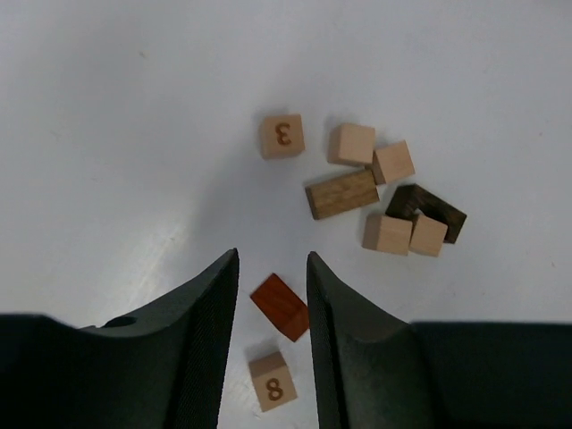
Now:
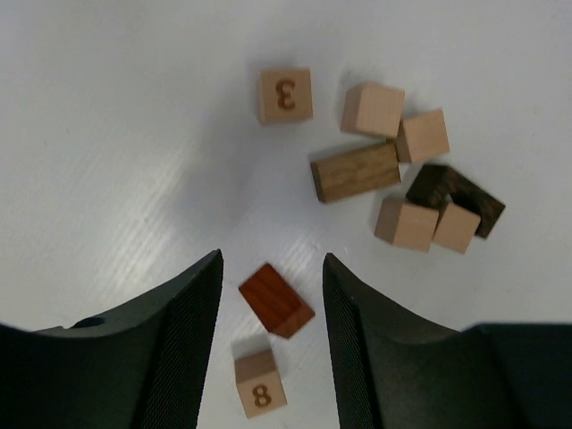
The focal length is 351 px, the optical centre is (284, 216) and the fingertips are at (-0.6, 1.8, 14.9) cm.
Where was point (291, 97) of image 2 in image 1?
[287, 135]
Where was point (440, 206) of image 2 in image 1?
[412, 218]
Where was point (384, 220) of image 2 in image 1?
[369, 232]
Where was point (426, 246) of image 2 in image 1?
[405, 251]
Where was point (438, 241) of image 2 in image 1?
[414, 247]
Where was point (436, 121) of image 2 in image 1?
[402, 150]
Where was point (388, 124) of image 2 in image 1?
[364, 154]
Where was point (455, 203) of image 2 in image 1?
[425, 215]
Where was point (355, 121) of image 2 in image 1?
[338, 153]
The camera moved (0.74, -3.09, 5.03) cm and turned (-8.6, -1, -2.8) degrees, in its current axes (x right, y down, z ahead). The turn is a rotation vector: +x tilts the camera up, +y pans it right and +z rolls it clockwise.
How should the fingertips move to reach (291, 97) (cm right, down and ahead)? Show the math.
In image 1: (287, 135)
Lens distortion: small, but the shift is too small to rely on once the turn is undone
Depth by eye: about 21.0 cm
Right of the camera = (x - centre x) * depth / focal length = (291 - 284) * 21.0 / 351 = 0.4 cm
Down from the camera = (y - centre y) * depth / focal length = (97 - 216) * 21.0 / 351 = -7.1 cm
Offset = (right, down, depth) - fingertips = (0.4, -7.1, 21.0) - (-0.6, 1.8, 14.9) = (1.0, -8.9, 6.1) cm
Would the fingertips close on that exact spot? no
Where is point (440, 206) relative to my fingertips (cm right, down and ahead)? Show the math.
In image 1: (412, 218)
Lens distortion: small
With the camera's turn undone = (412, 218) rotated by (8.6, 1, 2.8) degrees = (421, 171)
Disparity in y = 171 - 206 = -35 px
Pixels from centre = 171 - 216 = -45 px
Depth = (focal length * move down - pixels from centre * move ahead) / disparity = (351 * (-3.09) - (-45) * 5.03) / (-35) = (-1084.59 - (-226.35)) / (-35) = -858.24 / (-35) = 24.5 cm
Right of the camera = (x - centre x) * depth / focal length = (440 - 284) * 24.5 / 351 = 10.9 cm
Down from the camera = (y - centre y) * depth / focal length = (206 - 216) * 24.5 / 351 = -0.7 cm
Offset = (right, down, depth) - fingertips = (10.9, -0.7, 24.5) - (-0.6, 1.8, 14.9) = (11.5, -2.5, 9.6) cm
Would the fingertips close on that exact spot? no
